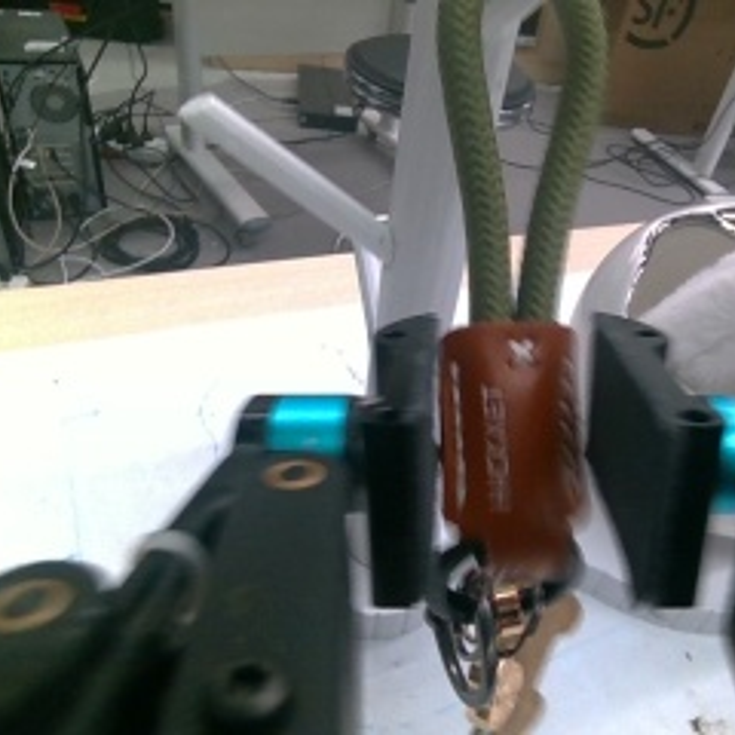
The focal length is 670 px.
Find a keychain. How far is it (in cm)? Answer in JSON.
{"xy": [506, 442], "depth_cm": 9.5}
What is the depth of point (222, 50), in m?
1.655
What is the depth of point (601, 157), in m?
2.406
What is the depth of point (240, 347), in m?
0.319
